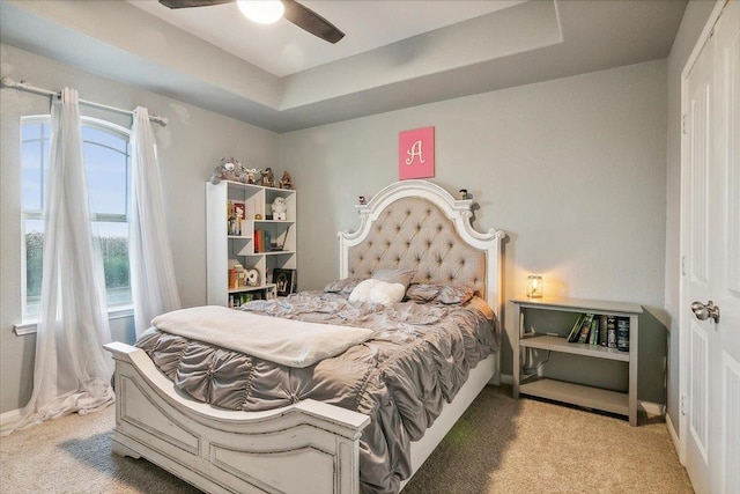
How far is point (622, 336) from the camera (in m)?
2.385
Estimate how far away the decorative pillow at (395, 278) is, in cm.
302.9
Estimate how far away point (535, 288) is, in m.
2.752
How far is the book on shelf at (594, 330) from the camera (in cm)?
251.6
